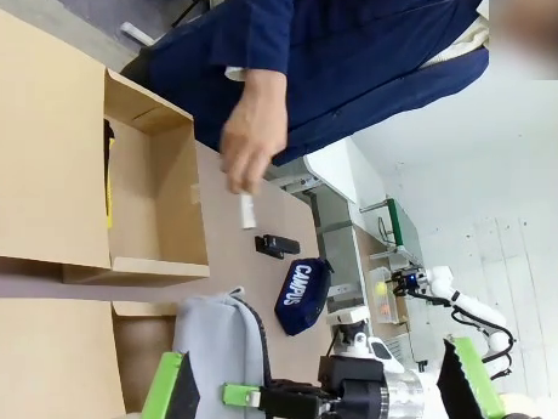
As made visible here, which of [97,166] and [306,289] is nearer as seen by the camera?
[97,166]

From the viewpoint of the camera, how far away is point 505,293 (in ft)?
10.210

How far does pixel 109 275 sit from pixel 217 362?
0.509ft

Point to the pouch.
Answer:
(303,295)

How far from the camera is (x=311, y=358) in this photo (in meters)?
1.013

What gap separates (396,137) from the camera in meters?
3.453

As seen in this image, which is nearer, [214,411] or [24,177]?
[24,177]

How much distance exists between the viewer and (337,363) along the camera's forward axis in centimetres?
46.8

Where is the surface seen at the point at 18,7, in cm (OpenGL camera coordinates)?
(-93.7, 74.0, -127.7)

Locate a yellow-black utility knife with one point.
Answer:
(109, 199)

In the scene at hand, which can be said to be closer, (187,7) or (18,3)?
(18,3)

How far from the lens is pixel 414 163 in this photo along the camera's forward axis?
369.8 cm

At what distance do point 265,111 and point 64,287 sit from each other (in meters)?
0.333

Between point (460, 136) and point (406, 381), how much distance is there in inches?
130.42

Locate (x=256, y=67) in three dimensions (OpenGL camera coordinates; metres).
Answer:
(-0.031, 0.190, -0.568)

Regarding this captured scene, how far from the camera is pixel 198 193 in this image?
622mm

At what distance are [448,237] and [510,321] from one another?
85.3 cm

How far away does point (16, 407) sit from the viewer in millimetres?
272

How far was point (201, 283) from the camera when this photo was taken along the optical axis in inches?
28.06
